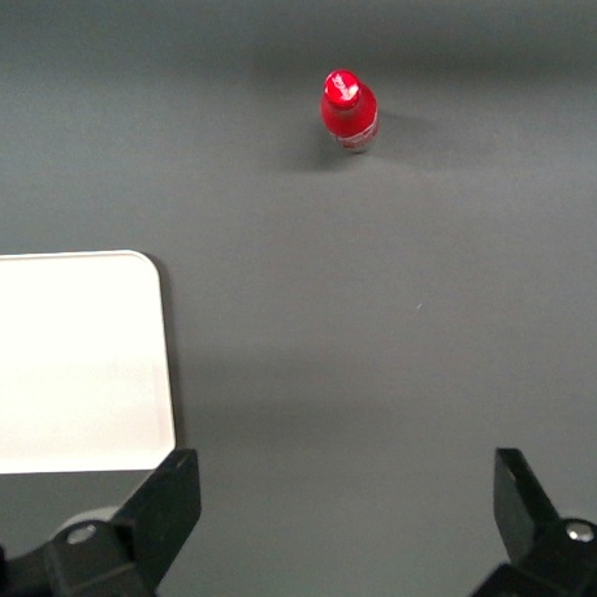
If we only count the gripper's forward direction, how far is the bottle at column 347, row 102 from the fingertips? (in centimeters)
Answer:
25.9 centimeters
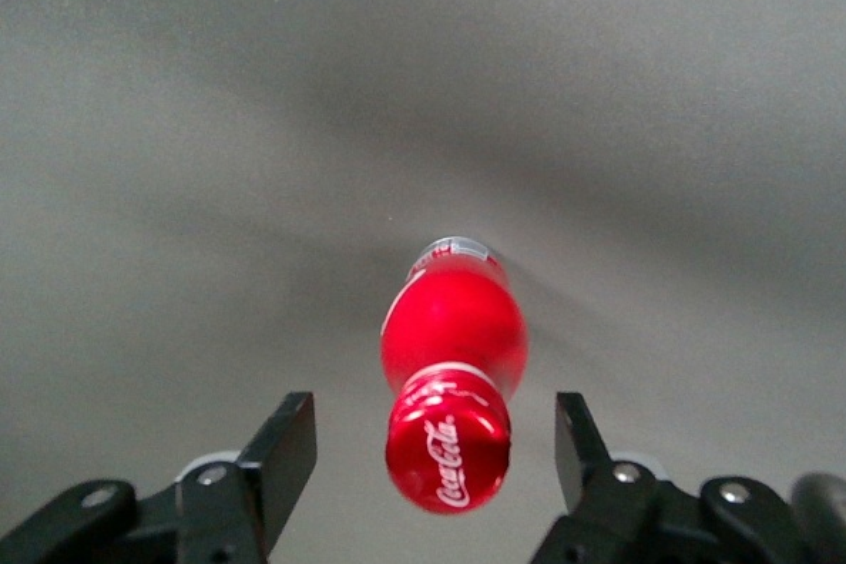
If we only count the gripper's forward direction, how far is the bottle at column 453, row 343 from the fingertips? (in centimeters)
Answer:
0.6 centimeters
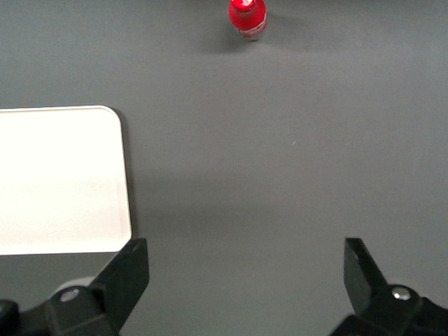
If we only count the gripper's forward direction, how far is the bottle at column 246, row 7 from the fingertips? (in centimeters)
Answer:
25.8 centimeters
